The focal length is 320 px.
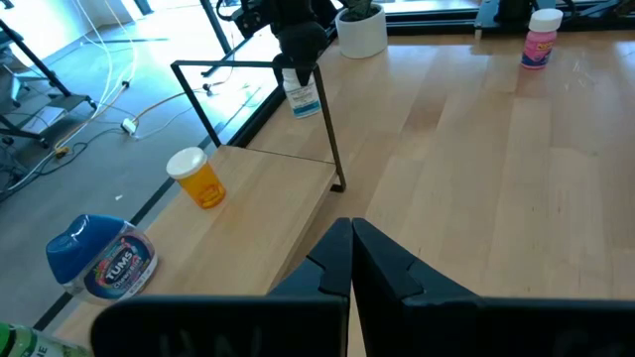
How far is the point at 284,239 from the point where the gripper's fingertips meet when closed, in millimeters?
246

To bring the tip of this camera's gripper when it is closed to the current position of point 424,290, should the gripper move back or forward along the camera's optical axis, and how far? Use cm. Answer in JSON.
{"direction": "back", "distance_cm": 4.8}

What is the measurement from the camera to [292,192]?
39.3 centimetres

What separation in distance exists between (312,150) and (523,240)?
1.024 feet

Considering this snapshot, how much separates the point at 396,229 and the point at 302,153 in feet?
0.686

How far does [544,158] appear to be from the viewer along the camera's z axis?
39.8 centimetres

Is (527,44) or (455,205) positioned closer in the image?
(455,205)

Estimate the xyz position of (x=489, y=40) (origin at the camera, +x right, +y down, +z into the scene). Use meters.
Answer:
(0.337, -0.281, 0.633)

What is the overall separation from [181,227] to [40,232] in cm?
206.0

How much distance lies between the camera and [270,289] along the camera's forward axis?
31.3cm

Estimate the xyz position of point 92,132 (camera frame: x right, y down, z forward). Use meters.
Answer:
(-1.840, -0.399, 2.578)

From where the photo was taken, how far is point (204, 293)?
1.053 ft

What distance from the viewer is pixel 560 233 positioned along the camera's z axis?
327mm

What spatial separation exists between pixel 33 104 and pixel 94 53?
3.892 feet

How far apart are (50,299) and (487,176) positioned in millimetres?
1899

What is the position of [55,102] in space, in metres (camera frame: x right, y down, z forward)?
(-2.461, -0.734, 2.954)

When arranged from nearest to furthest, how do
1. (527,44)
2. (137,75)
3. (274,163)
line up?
(274,163) → (527,44) → (137,75)

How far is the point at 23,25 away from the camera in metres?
3.374

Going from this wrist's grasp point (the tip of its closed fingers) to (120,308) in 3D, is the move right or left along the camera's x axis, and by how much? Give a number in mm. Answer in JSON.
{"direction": "left", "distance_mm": 32}

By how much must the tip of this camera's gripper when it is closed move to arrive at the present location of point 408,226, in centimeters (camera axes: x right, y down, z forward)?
(9.4, 3.4, 26.7)

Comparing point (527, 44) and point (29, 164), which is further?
point (29, 164)

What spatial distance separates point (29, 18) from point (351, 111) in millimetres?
4534

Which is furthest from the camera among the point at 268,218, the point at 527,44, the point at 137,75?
the point at 137,75

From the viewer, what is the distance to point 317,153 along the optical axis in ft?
1.668

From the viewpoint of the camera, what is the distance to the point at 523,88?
50.4 cm

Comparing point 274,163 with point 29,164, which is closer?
point 274,163

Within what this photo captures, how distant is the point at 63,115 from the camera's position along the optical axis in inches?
108.57
